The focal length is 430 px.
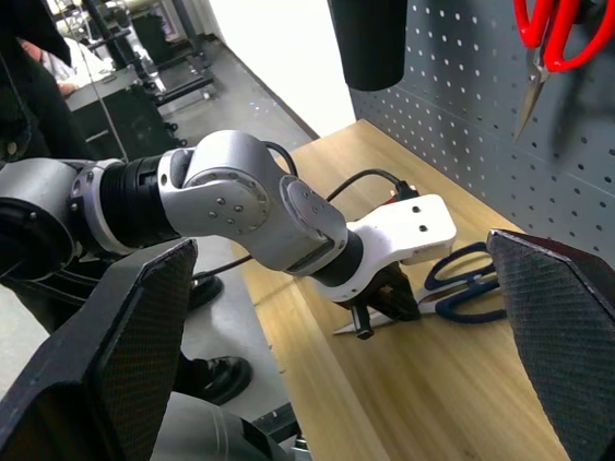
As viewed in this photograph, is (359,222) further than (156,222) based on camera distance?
Yes

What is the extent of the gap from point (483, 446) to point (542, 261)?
29.0 cm

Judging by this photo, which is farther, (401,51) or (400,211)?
(401,51)

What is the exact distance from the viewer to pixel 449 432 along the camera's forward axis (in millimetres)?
330

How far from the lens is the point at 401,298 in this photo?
1.277ft

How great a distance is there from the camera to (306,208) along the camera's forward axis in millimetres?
294

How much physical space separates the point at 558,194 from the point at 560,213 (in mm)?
19

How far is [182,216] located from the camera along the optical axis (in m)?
0.276

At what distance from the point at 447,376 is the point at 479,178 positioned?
230mm

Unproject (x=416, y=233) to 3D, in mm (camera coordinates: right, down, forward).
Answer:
(85, 2, 336)

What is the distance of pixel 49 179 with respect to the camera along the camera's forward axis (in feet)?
0.886

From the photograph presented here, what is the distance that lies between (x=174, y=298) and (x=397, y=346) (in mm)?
342

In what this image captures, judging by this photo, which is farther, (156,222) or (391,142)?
(391,142)

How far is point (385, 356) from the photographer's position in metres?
0.395

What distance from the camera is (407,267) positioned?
46.2cm

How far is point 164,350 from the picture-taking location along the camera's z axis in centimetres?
8.0

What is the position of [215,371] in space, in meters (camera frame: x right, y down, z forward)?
(-0.245, 0.378, 1.154)

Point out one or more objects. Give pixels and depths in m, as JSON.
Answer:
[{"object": "scissors", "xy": [458, 283], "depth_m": 0.423}]
